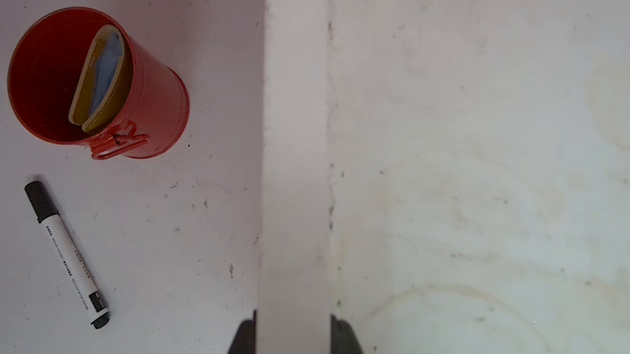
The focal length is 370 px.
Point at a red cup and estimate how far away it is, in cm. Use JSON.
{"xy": [145, 129], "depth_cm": 29.7}
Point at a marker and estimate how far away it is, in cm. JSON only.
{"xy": [45, 210], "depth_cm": 35.9}
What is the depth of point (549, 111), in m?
0.12
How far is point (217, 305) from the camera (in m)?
0.34
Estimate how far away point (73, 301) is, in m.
0.35
